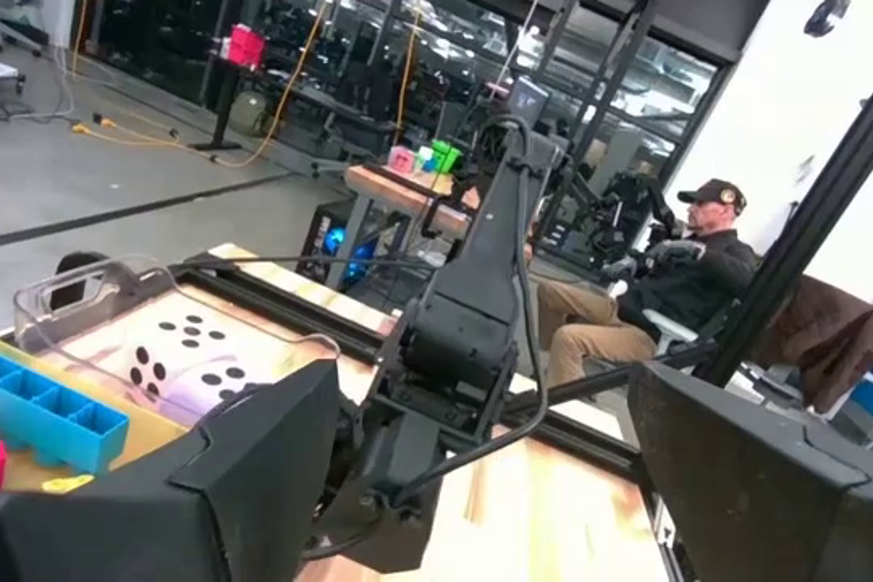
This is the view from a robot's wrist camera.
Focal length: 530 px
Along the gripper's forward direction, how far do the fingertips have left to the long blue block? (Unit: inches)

9.5in

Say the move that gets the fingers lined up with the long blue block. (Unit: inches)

12.4in to the left; 6.6in down

